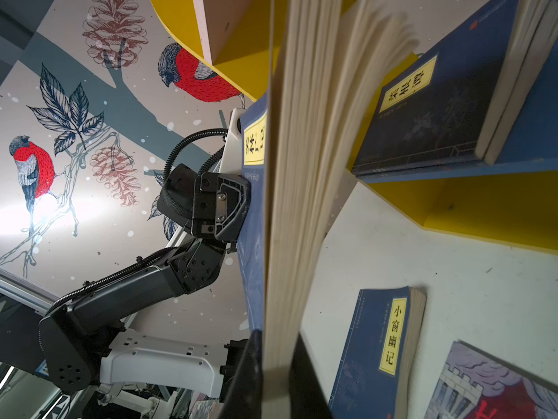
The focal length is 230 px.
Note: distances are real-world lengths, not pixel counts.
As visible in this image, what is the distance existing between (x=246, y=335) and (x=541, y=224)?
0.731m

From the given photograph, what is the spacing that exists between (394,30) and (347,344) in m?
0.424

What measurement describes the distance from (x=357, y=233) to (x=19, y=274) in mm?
908

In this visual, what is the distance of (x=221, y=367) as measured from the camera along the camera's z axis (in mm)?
393

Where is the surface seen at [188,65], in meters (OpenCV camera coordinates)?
(-0.260, -0.387, 0.667)

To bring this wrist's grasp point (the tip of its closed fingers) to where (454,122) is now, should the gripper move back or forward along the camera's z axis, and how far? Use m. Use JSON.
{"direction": "forward", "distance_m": 0.101}

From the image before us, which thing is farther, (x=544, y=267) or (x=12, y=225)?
(x=12, y=225)

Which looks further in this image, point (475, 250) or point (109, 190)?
point (109, 190)

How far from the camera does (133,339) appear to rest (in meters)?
0.387

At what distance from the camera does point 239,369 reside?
7.2 cm

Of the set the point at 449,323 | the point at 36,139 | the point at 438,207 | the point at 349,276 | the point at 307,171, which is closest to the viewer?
the point at 307,171

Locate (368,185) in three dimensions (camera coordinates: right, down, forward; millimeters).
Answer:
(136, -34, 361)

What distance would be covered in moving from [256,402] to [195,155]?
70.0 centimetres

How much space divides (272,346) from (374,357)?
333 mm

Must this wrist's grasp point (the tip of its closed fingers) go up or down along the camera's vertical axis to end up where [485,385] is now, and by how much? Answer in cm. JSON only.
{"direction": "down", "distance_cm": 10.5}

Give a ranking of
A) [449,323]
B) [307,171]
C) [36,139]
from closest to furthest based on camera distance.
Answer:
1. [307,171]
2. [449,323]
3. [36,139]

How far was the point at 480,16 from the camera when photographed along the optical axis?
0.202m

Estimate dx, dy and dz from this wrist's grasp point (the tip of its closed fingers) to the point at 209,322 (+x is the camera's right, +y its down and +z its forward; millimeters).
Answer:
(-215, 281, 641)

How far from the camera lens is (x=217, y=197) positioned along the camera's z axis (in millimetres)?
256

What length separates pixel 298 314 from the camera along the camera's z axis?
2.86 inches

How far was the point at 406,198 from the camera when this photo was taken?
1.230 feet

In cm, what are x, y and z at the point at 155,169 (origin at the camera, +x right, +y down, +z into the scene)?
(-36.0, -10.9, 67.6)

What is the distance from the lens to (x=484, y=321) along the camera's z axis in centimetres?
25.8

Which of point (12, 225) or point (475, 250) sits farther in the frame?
point (12, 225)

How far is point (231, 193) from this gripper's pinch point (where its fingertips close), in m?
0.165

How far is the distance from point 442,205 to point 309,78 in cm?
39.7

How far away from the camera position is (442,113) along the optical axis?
213 mm
